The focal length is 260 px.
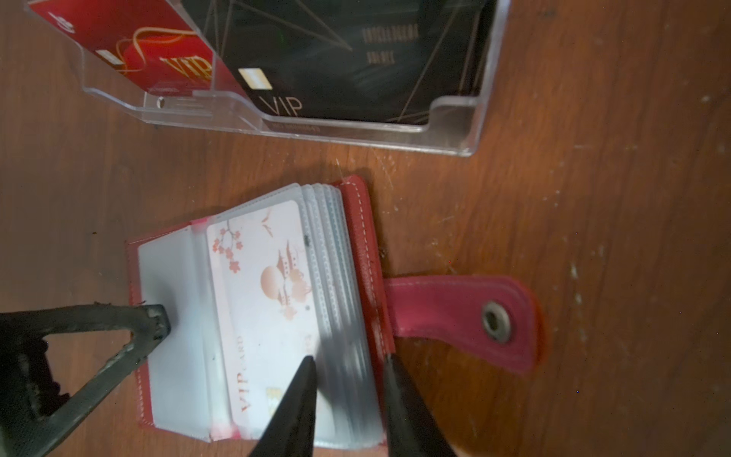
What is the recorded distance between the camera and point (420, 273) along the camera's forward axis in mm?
101

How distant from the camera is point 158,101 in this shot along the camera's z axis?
0.161 metres

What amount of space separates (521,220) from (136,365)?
0.177 metres

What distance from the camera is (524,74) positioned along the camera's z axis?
8.8cm

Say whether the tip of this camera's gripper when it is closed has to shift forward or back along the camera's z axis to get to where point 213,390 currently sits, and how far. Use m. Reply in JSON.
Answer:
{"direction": "forward", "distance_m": 0.024}

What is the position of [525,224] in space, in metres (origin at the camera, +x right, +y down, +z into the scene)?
(0.060, 0.000, 0.088)

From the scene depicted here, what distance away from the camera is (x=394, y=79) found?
0.077 metres

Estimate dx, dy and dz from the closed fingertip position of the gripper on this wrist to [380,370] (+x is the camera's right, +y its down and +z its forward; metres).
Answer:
(0.012, 0.002, 0.003)

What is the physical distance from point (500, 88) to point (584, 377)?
93mm

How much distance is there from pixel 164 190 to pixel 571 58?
8.14 inches

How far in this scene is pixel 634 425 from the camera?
0.251 feet

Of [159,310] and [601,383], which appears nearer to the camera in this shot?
[601,383]

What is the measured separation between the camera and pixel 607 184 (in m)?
0.079

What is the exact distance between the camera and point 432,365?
0.099 m

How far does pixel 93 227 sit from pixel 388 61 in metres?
0.243

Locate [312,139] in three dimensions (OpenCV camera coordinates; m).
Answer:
(-0.018, -0.037, 0.120)

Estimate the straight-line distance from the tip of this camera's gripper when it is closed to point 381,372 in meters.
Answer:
0.013

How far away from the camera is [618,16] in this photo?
78mm

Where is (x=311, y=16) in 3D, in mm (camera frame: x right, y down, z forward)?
(-11, -52, 69)

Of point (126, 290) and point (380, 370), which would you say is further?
point (126, 290)

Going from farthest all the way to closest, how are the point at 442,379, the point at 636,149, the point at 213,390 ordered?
1. the point at 213,390
2. the point at 442,379
3. the point at 636,149

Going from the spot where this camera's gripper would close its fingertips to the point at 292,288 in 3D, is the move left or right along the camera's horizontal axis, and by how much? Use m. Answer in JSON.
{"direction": "left", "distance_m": 0.021}

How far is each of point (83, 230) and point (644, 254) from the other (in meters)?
0.320

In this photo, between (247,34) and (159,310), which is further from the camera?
(159,310)

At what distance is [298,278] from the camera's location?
0.321 feet

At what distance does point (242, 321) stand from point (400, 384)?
7.1cm

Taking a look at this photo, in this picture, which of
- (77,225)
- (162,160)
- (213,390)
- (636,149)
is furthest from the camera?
(77,225)
